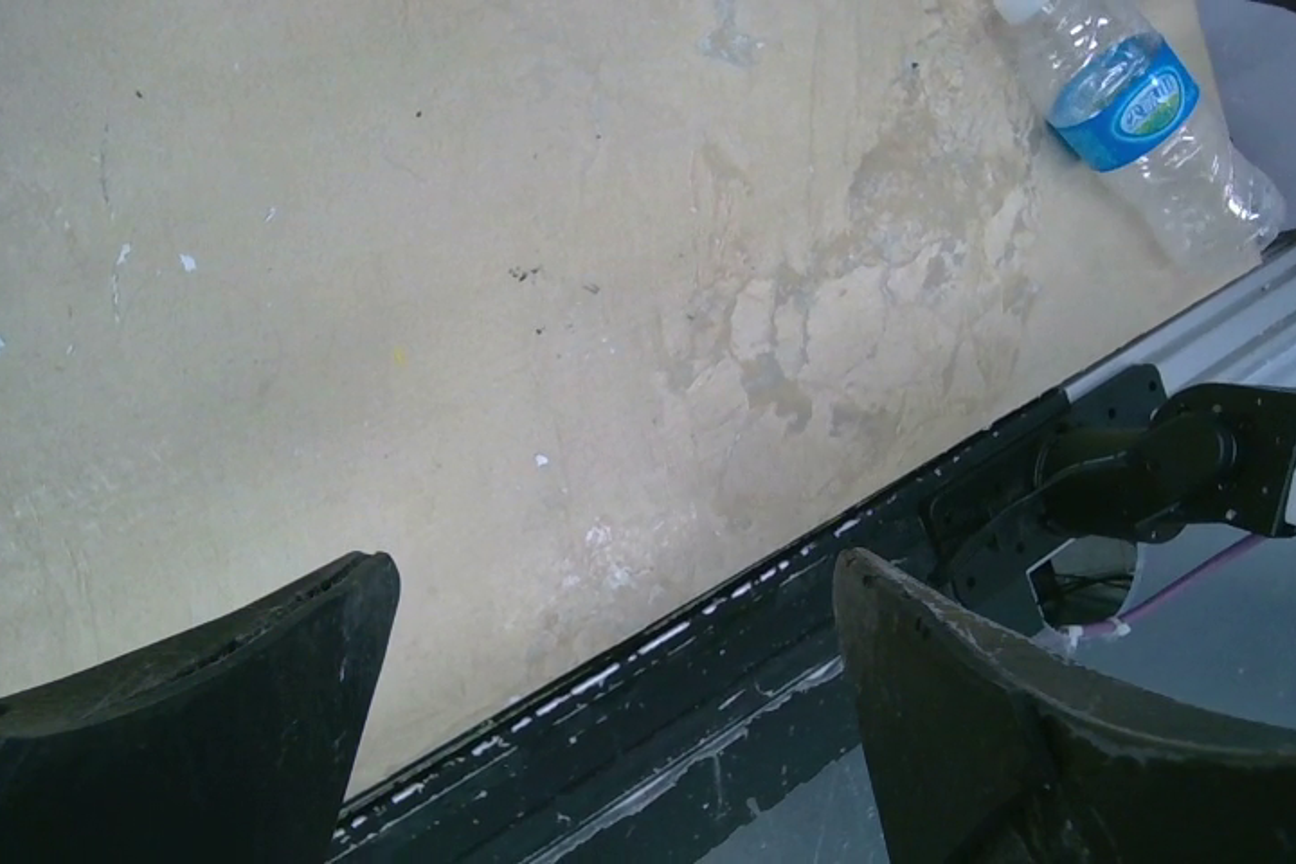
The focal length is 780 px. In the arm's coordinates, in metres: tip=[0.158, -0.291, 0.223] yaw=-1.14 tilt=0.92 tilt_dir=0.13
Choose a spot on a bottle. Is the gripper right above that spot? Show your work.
Bottle: pixel (1107, 81)
Where the gripper would land: (455, 499)
Offset right in the picture ≈ 0.348 m
Offset up in the picture ≈ 0.233 m
Picture right, in the arm's axes = (cos(yaw), sin(yaw)) = (cos(-1.14), sin(-1.14)) = (0.418, -0.909)
Picture up, in the arm's axes = (-sin(yaw), cos(yaw)) = (0.909, 0.418)
Move = offset right × picture right + offset up × picture up = 0.348 × (0.418, -0.909) + 0.233 × (0.909, 0.418) = (0.357, -0.219) m
Goal = tip + move = (0.158, -0.291) + (0.357, -0.219) = (0.515, -0.510) m
Distance to move = √(0.357² + (-0.219)²) = 0.419 m
Lined up (within 0.02 m)? 0.419 ≥ 0.02, so no
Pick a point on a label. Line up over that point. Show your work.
Label: pixel (1118, 135)
Where the gripper would land: (455, 499)
Offset right in the picture ≈ 0.358 m
Offset up in the picture ≈ 0.204 m
Picture right, in the arm's axes = (cos(yaw), sin(yaw)) = (cos(-1.14), sin(-1.14)) = (0.418, -0.909)
Picture up, in the arm's axes = (-sin(yaw), cos(yaw)) = (0.909, 0.418)
Move = offset right × picture right + offset up × picture up = 0.358 × (0.418, -0.909) + 0.204 × (0.909, 0.418) = (0.335, -0.240) m
Goal = tip + move = (0.158, -0.291) + (0.335, -0.240) = (0.493, -0.531) m
Distance to move = √(0.335² + (-0.240)²) = 0.412 m
Lined up already (within 0.02 m)? 0.412 ≥ 0.02, so no
